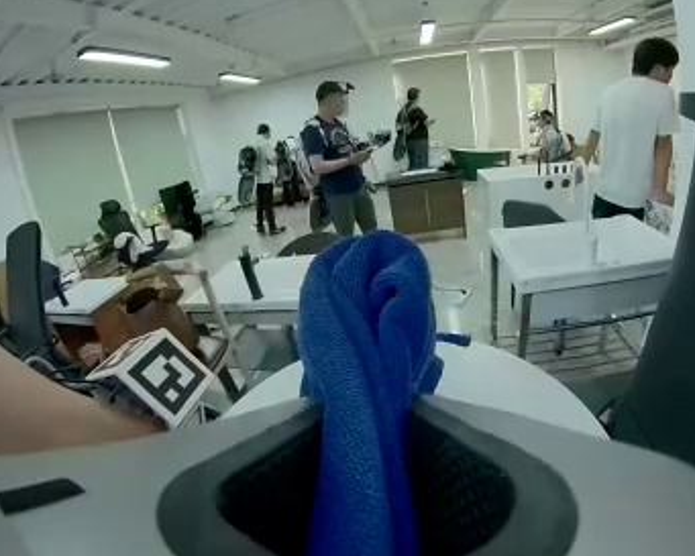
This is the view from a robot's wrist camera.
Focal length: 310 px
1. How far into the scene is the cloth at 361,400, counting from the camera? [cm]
9.5 centimeters
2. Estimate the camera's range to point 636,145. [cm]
106.2 centimeters
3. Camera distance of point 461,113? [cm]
460.6 centimeters
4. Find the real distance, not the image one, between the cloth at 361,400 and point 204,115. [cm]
602.8 centimeters
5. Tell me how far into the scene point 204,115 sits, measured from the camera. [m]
4.748 meters
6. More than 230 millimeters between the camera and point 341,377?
no
